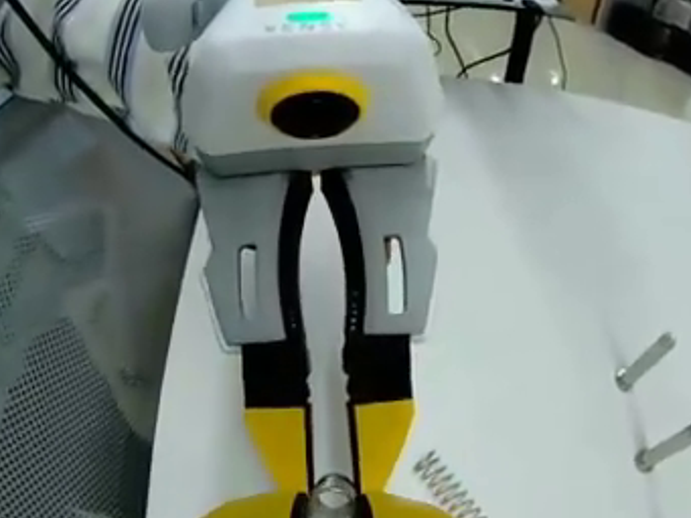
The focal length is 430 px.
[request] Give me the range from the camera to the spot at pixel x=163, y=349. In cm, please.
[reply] I'd estimate 29.7cm.
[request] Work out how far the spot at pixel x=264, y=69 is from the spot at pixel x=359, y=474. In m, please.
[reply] My estimate is 0.127m.
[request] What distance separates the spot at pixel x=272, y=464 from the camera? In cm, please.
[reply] Around 13.2cm.
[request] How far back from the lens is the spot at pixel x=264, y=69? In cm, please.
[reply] It's about 8.9cm away.
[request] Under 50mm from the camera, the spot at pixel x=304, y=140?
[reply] Nope.
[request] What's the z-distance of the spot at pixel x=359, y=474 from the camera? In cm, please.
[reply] Roughly 13.4cm from the viewpoint.
